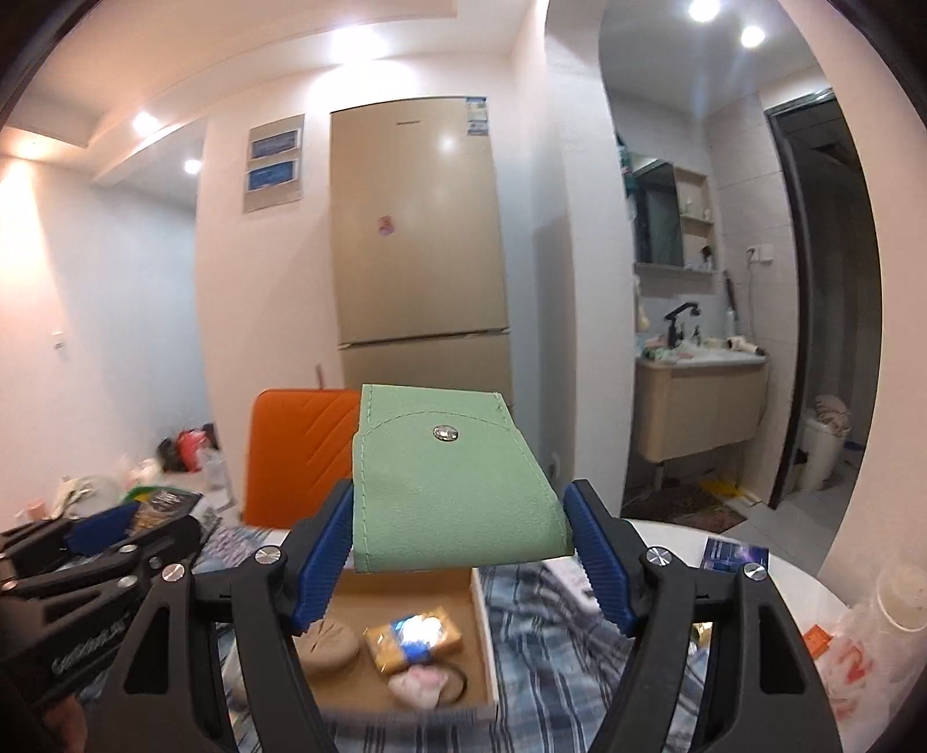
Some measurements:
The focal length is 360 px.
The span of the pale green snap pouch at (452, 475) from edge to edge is 0.070 meters.
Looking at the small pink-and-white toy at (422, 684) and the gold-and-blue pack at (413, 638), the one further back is the gold-and-blue pack.
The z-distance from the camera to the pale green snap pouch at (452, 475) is 0.124 meters.
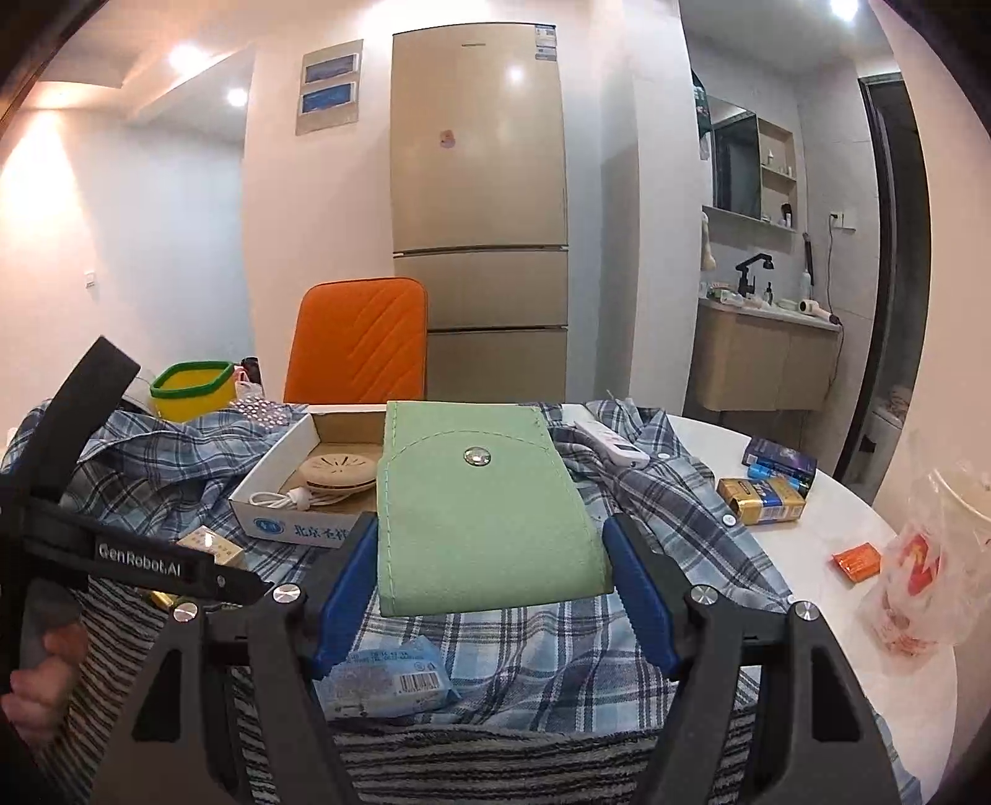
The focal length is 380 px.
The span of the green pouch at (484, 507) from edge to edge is 0.070 meters.
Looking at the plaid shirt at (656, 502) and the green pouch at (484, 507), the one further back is the plaid shirt.
